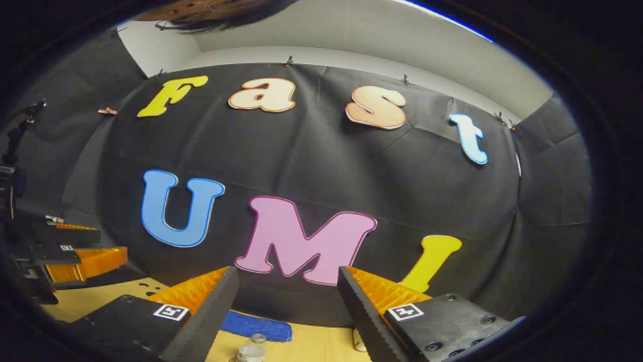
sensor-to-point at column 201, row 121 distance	63.5 centimeters
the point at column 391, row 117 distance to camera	67.9 centimeters
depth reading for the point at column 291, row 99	69.4 centimeters
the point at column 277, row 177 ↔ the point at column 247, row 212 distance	15.6 centimeters
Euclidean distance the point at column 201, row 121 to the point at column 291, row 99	32.7 centimeters
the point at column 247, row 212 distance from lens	62.2 centimeters
